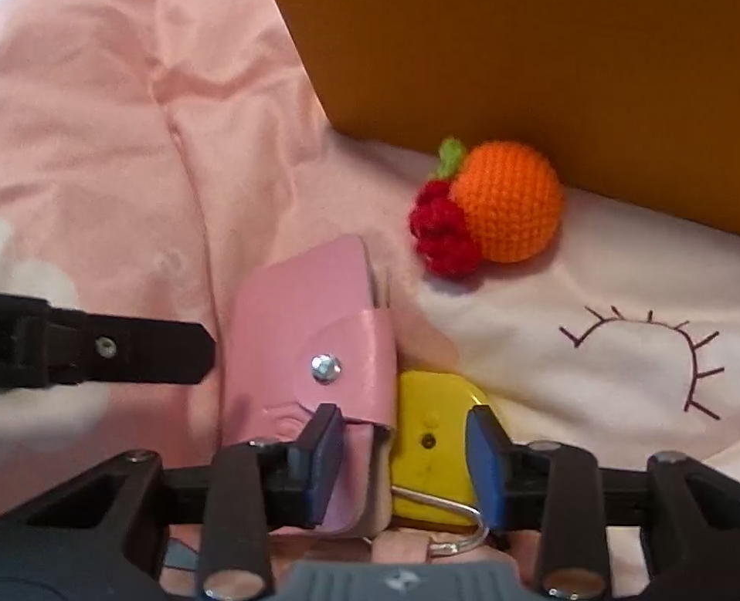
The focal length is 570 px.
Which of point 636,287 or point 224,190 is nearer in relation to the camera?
point 636,287

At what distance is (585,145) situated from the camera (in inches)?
7.30

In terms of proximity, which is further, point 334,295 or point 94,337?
point 334,295

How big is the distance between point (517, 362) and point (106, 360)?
0.420 ft

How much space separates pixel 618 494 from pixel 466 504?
0.312ft

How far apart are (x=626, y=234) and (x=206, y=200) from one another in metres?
0.18

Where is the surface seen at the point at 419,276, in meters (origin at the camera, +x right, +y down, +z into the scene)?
(0.018, -0.009, 0.210)

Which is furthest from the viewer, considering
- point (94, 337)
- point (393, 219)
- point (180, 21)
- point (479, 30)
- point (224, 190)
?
point (180, 21)

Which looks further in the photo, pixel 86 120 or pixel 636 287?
pixel 86 120

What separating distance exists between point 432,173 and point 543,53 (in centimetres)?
7.9

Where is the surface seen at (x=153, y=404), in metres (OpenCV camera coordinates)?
(-0.077, 0.037, 0.193)

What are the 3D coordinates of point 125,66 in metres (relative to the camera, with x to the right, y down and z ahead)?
(-0.140, -0.130, 0.288)

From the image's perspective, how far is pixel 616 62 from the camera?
0.489 ft

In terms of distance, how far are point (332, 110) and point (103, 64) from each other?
0.14 meters

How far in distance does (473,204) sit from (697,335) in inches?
3.42

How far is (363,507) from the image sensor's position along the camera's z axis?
0.476 ft

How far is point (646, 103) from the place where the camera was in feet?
0.51

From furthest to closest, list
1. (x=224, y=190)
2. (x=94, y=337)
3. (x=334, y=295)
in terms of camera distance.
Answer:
(x=224, y=190) → (x=334, y=295) → (x=94, y=337)

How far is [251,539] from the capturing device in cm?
6.7

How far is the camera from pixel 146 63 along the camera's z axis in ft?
1.00

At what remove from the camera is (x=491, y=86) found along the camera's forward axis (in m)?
0.19

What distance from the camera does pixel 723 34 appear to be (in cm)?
12.0

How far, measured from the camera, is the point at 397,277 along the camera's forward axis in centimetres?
21.3
